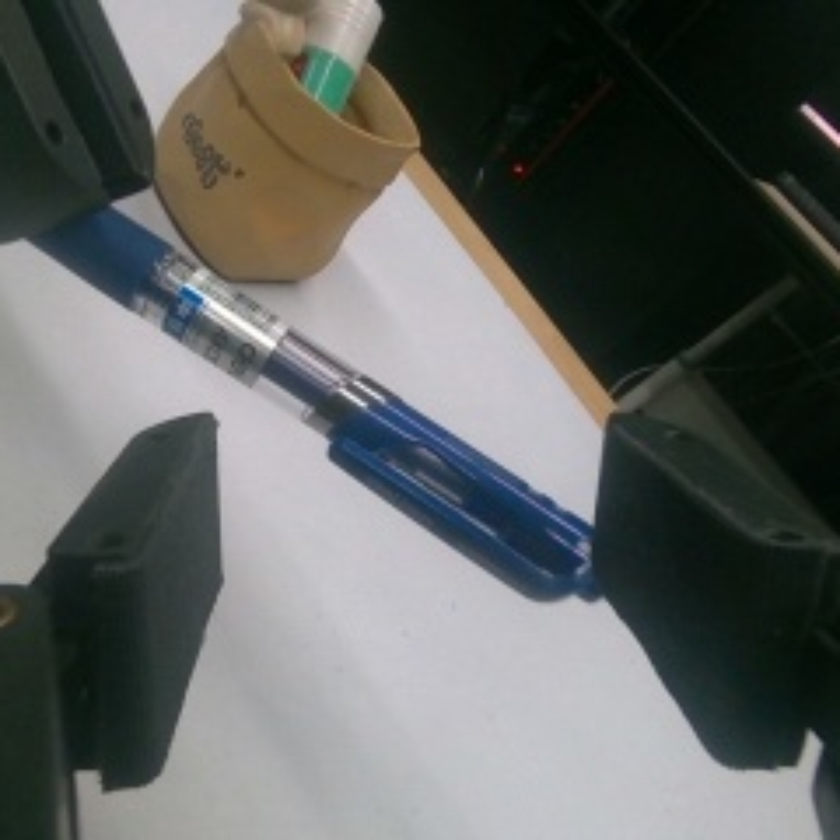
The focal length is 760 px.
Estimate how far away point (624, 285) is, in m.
1.789
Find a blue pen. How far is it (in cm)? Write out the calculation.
Location: (428, 474)
Opposite edges: (62, 228), (594, 584)
Span in the image = √((594 - 62)² + (584 - 228)²) = 640 px
Actual span ≈ 9.4 cm
Depth = focal length × actual span / span in the image = 760 × 9.4 / 640 = 11.2 cm
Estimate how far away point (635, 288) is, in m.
1.763
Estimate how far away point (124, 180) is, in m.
0.116
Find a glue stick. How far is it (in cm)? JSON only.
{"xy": [330, 57], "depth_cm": 27.2}
